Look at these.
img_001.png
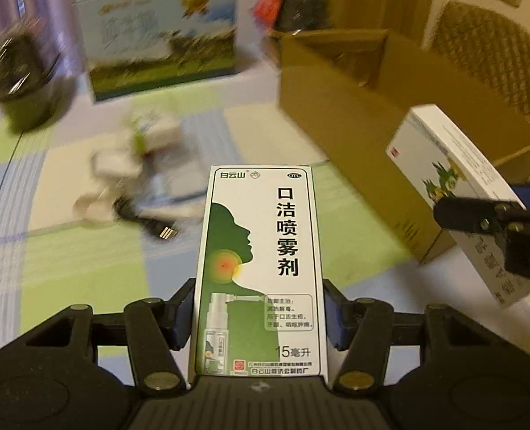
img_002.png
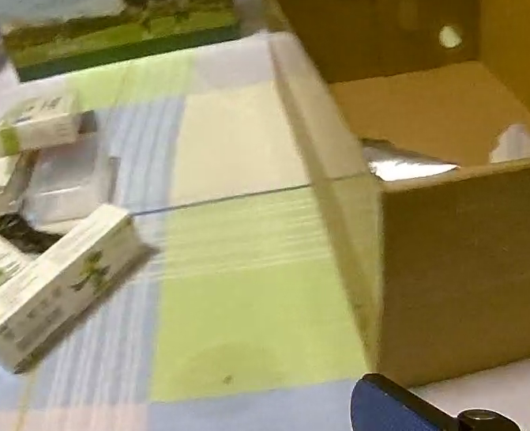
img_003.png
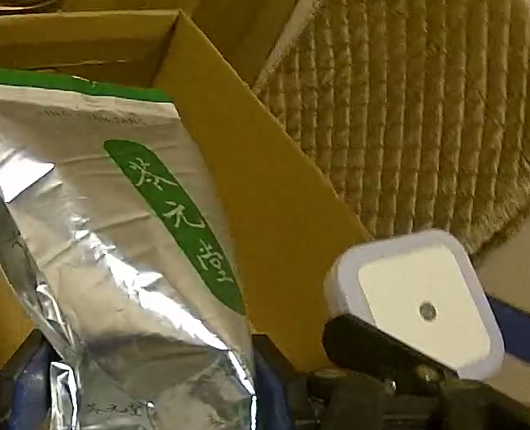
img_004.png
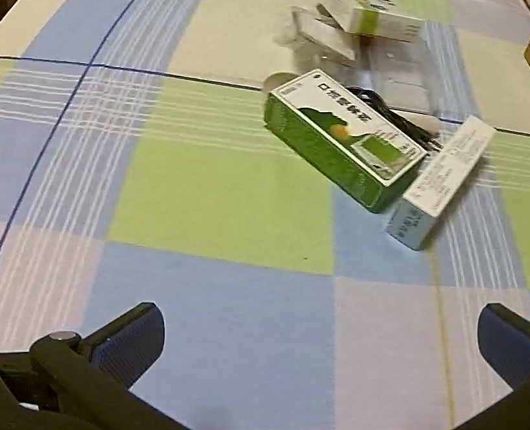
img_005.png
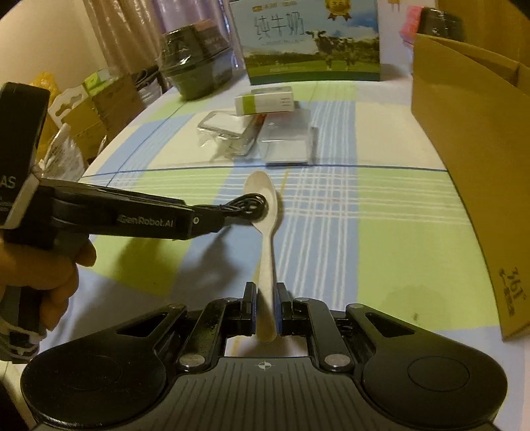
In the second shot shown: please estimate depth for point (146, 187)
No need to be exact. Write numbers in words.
Forty-six centimetres
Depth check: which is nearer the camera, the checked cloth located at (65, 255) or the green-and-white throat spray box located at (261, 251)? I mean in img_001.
The green-and-white throat spray box
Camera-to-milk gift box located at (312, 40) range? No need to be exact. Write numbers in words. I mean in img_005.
Thirty-six centimetres
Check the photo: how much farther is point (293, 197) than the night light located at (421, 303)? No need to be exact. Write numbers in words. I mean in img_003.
Fifteen centimetres
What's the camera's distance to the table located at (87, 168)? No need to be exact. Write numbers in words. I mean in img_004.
Thirty-three centimetres
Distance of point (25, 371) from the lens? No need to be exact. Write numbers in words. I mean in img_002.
Thirty-three centimetres
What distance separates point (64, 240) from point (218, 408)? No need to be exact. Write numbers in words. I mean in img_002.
Fifteen centimetres
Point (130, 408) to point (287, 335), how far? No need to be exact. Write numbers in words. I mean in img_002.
Ten centimetres
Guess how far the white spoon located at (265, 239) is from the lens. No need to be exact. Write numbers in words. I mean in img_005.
Twenty centimetres
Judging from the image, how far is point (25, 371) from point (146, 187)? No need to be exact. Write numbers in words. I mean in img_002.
Nineteen centimetres
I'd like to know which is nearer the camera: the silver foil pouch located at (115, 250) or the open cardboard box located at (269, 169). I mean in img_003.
The silver foil pouch
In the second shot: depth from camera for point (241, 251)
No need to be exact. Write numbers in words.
Thirty-nine centimetres
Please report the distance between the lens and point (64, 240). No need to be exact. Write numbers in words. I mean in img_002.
Thirty-six centimetres
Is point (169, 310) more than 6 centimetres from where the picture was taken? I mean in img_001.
Yes
